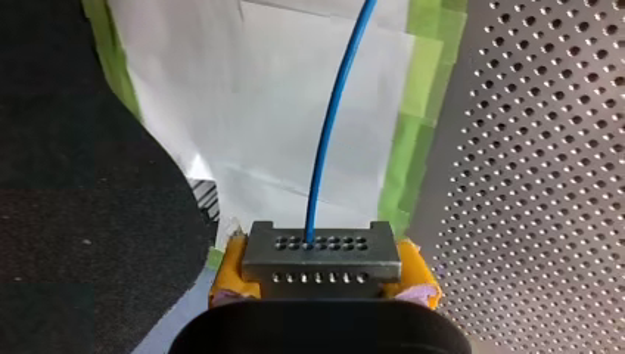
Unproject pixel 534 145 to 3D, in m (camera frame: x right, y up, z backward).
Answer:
(0.211, 0.042, -0.427)

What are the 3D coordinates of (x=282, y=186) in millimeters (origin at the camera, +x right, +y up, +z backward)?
(-45, 4, -620)

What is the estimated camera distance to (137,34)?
0.566m

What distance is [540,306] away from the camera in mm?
532

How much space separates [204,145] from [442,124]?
35.3cm

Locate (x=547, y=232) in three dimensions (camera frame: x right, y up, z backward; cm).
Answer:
(24.8, -4.6, -47.4)

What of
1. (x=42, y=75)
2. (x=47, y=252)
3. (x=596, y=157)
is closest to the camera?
(x=596, y=157)

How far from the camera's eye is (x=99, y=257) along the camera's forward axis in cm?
56.0

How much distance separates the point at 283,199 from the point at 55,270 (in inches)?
11.50

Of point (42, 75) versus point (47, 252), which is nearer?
point (47, 252)

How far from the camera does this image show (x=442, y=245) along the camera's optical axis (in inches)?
21.32

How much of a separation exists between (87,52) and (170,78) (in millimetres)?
122

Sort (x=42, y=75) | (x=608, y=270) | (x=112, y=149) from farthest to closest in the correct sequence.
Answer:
(x=112, y=149)
(x=42, y=75)
(x=608, y=270)

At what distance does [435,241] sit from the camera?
542 millimetres

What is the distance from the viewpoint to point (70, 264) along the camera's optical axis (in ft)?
1.736

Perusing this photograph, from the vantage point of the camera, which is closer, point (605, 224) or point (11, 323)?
point (605, 224)

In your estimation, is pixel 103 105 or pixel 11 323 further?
pixel 103 105

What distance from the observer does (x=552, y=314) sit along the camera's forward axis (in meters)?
0.533

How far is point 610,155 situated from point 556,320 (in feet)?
0.759

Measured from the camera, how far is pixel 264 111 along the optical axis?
558mm

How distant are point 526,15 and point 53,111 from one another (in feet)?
1.752

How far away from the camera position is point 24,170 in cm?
50.2

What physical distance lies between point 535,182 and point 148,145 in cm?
50.6
